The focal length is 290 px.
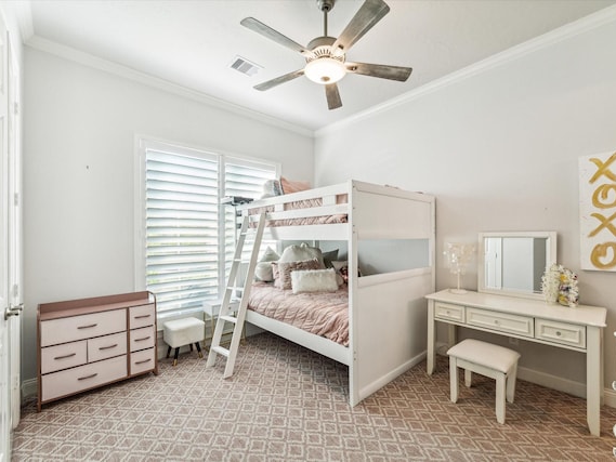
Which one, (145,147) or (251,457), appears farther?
(145,147)

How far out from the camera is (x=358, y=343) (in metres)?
2.29

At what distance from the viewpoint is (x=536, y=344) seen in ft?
8.32

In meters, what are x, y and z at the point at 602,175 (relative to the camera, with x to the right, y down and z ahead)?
(2.24, -0.42, 2.16)

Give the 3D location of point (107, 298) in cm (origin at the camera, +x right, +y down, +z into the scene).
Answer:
(-189, 63, 286)

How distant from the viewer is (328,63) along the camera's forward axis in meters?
1.96

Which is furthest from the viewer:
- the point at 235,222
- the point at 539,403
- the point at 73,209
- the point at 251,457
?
the point at 235,222

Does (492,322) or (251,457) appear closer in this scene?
(251,457)

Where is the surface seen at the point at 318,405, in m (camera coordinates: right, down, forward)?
(0.09, 1.36, 2.30)

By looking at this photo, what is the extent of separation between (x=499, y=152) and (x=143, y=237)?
363cm

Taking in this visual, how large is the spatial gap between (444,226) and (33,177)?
3.85m

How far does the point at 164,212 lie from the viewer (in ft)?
10.6

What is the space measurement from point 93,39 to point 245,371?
128 inches

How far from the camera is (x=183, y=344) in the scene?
121 inches

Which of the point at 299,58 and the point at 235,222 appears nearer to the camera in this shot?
the point at 299,58

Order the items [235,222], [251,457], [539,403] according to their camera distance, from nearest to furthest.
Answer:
[251,457]
[539,403]
[235,222]

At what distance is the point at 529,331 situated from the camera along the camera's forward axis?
2108mm

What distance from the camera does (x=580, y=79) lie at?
7.49 ft

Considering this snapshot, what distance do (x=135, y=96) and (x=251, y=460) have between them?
3371 mm

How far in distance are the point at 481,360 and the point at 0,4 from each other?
3.47m

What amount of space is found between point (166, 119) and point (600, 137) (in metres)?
4.00

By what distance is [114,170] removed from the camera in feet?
9.72

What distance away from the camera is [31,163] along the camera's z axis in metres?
2.56
